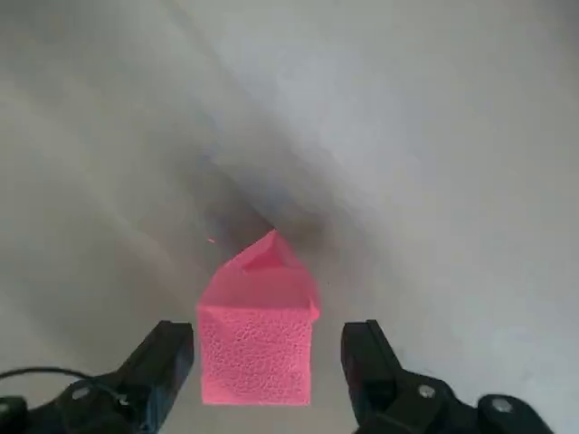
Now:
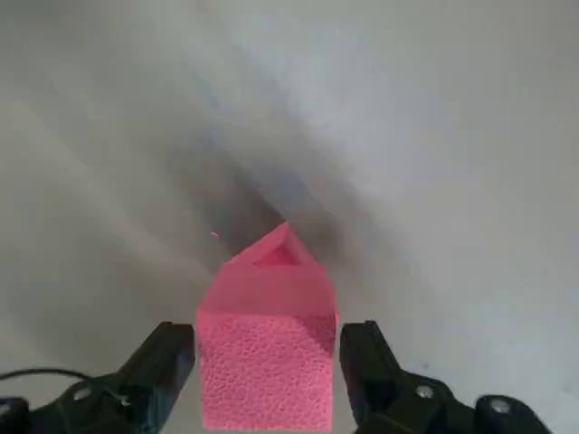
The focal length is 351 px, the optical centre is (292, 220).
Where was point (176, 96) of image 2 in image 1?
[176, 114]
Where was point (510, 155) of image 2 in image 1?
[471, 170]
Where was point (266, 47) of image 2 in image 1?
[256, 72]
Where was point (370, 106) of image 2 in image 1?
[348, 125]
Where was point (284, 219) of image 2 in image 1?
[272, 226]
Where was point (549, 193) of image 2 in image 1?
[505, 203]
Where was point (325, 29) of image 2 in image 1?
[308, 58]
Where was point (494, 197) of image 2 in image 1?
[457, 207]
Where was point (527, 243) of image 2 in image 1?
[487, 248]
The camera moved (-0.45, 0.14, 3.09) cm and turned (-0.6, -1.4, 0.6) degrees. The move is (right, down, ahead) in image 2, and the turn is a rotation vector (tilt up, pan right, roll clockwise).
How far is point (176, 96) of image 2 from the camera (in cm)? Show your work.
Match in image 1: (176, 114)
Lens distortion: small
Without the rotation = (176, 114) rotated by (0.6, 1.4, -0.6) degrees = (184, 112)
Disparity in y = 112 - 96 = 16 px
Pixels from centre = 112 - 220 = -108 px
Depth = (focal length · move down - pixels from centre · move ahead) / disparity = (351 · 0.14 - (-108) · 3.09) / 16 = (49.14 - (-333.72)) / 16 = 382.86 / 16 = 23.9 cm
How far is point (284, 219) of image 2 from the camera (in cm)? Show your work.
Match in image 1: (272, 226)
Lens distortion: small
Without the rotation = (272, 226) rotated by (0.6, 1.4, -0.6) degrees = (281, 222)
Disparity in x = 281 - 284 = -3 px, too small to triangulate
Depth by eye ≈ 26.2 cm
